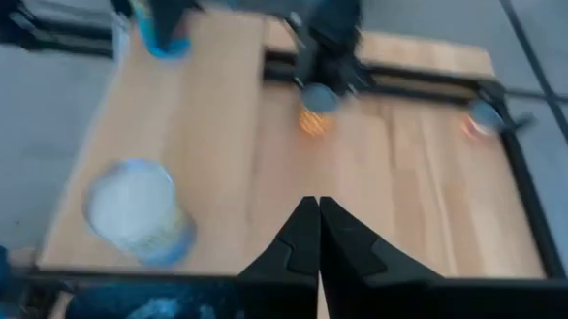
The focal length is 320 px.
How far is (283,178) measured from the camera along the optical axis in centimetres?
53.6

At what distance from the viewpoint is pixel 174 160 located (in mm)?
367

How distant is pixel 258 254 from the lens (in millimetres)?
471

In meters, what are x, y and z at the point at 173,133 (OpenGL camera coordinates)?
(-0.134, 0.032, -0.384)

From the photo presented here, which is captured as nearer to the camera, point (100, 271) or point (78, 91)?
point (100, 271)

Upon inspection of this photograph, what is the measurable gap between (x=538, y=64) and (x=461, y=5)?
0.695 metres

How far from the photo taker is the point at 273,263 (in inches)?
2.43

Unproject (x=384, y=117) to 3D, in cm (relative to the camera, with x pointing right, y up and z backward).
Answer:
(20.0, 8.3, -62.6)

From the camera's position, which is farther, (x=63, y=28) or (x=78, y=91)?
(x=78, y=91)

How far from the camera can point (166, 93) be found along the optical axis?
1.353ft

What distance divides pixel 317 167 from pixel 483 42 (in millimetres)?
2247

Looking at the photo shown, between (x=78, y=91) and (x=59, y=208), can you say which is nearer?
(x=59, y=208)

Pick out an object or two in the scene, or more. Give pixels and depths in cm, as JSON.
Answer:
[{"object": "can", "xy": [139, 211], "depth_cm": 23.3}]

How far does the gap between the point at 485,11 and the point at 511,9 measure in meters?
0.247

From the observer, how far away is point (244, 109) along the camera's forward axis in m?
0.413

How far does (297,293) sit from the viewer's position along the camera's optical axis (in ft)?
0.111

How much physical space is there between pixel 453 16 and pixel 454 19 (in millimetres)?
35

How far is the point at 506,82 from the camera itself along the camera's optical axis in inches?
78.19
